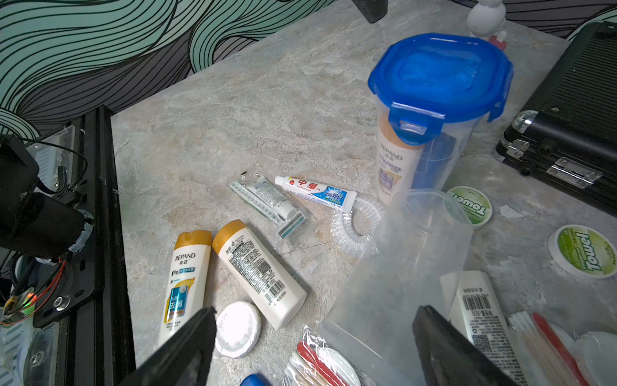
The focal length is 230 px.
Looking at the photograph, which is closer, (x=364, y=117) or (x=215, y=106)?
(x=364, y=117)

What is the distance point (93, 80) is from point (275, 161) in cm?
44.3

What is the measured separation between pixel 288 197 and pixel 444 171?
0.179 m

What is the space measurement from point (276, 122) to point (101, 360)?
345 millimetres

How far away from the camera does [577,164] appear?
8.47 inches

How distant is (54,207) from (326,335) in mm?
356

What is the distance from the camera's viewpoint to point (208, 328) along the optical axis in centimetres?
9.5

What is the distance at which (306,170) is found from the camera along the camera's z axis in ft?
1.059

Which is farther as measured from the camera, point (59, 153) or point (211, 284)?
point (59, 153)

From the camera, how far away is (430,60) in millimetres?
170

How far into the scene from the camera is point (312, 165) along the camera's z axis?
325mm

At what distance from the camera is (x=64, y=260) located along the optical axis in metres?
0.298

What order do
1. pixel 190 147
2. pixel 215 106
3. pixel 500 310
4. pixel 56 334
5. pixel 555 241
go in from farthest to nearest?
pixel 215 106, pixel 190 147, pixel 56 334, pixel 555 241, pixel 500 310

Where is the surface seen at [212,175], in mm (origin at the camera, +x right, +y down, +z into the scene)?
(-144, -26, 350)

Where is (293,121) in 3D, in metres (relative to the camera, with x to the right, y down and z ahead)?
(-0.024, -0.111, 0.379)

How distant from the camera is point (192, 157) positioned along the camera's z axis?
0.378m

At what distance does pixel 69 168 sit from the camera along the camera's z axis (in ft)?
1.337
